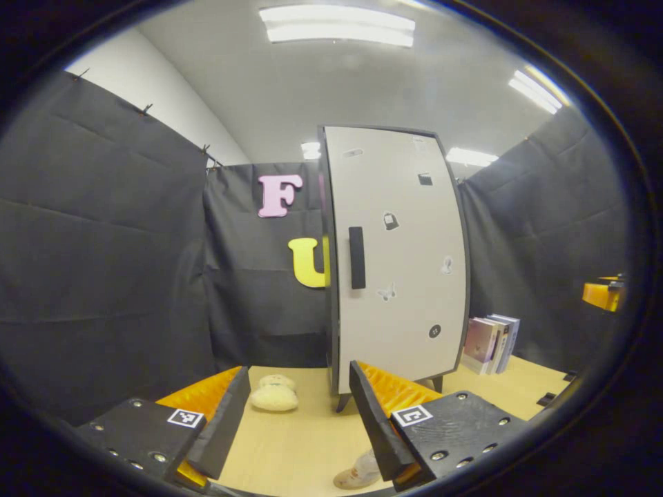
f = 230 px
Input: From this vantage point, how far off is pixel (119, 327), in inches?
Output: roughly 19.1 in
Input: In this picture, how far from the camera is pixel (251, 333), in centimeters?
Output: roughly 98.8 cm
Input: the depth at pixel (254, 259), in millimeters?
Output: roughly 1063 mm
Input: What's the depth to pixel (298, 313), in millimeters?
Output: roughly 1050 mm
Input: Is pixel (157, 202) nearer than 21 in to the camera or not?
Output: no
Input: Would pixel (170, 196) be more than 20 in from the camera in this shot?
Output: yes
